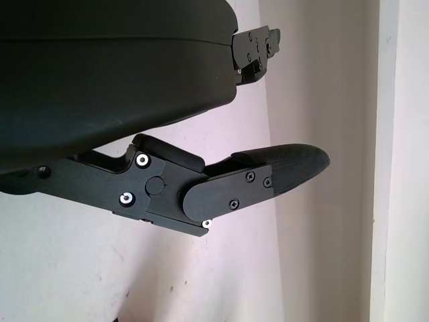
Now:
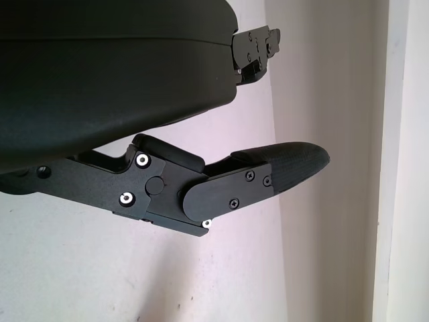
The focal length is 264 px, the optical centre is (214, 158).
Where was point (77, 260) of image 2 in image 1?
[62, 217]
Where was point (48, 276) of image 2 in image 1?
[29, 228]
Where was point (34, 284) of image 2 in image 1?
[12, 234]
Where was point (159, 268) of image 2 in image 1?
[151, 244]
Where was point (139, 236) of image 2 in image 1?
hidden
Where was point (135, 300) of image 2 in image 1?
[124, 274]
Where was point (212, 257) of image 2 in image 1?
[207, 243]
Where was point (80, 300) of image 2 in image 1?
[64, 262]
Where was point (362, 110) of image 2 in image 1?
[357, 104]
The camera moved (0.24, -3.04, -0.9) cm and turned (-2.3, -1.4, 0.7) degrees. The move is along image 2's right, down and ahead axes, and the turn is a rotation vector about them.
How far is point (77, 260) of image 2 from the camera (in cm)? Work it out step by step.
Same point in image 1: (62, 217)
Lens distortion: small
With the camera's turn undone = (62, 217) rotated by (2.3, 1.4, -0.7) degrees = (72, 207)
Shift in y = 207 - 260 = -53 px
Pixels from centre = 207 - 158 = 49 px
Depth = (focal length * move down - pixels from centre * move ahead) / shift = (264 * (-3.04) - 49 * (-0.9)) / (-53) = (-802.56 - (-44.1)) / (-53) = -758.46 / (-53) = 14.3 cm
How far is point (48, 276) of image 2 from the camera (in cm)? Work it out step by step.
Same point in image 1: (29, 228)
Lens distortion: small
With the camera's turn undone = (29, 228) rotated by (2.3, 1.4, -0.7) degrees = (41, 218)
Shift in y = 218 - 276 = -58 px
Pixels from centre = 218 - 158 = 60 px
Depth = (focal length * move down - pixels from centre * move ahead) / shift = (264 * (-3.04) - 60 * (-0.9)) / (-58) = (-802.56 - (-54)) / (-58) = -748.56 / (-58) = 12.9 cm
